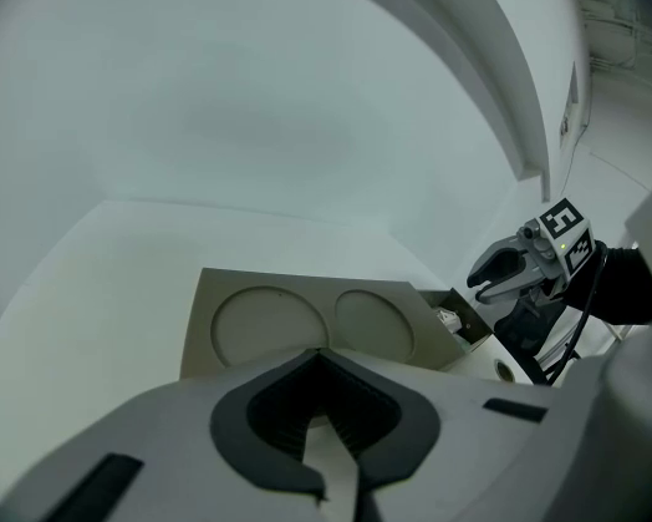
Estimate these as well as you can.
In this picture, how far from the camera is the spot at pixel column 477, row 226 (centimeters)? 90.6 centimeters
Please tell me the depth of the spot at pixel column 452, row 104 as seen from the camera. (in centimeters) 42.7 centimeters
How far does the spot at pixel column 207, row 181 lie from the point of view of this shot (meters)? 0.335 meters
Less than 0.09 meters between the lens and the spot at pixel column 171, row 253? no
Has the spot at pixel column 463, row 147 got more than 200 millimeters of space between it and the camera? yes
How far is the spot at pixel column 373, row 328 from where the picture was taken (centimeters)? 15.6 centimeters
